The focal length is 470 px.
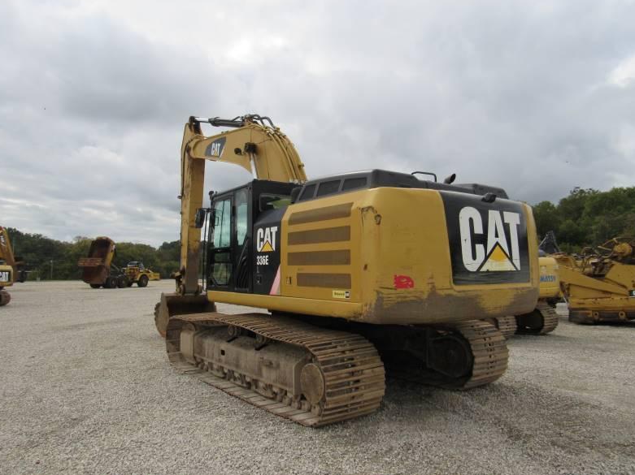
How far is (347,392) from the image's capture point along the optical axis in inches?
170

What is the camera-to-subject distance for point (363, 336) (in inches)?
205

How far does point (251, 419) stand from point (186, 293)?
5078 mm

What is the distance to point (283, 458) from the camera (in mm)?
3753

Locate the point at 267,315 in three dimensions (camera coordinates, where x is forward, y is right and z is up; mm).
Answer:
(6364, -672, -1056)

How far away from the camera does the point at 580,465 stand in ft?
12.0

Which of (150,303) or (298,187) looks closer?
(298,187)

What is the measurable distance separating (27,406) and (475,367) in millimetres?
4941

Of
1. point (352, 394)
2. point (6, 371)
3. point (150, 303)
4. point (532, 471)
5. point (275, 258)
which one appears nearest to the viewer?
point (532, 471)

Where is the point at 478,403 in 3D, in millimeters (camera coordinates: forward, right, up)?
(5161, 1768, -1822)

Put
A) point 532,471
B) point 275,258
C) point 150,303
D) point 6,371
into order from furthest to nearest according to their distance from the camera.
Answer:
point 150,303, point 6,371, point 275,258, point 532,471

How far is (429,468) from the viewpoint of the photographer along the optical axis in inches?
142

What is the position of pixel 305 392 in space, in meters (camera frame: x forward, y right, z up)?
(4.57, -0.12, -1.51)

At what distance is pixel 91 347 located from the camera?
8.78 m

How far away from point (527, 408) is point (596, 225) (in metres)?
53.0

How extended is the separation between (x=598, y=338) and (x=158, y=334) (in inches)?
391

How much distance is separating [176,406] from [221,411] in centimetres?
56

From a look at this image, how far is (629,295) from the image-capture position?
41.4 ft

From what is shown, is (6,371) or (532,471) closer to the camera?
(532,471)

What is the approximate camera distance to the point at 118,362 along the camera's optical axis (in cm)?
744

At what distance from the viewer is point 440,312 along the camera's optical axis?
426 cm

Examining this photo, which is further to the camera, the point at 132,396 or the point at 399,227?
the point at 132,396

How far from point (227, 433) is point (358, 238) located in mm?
2155
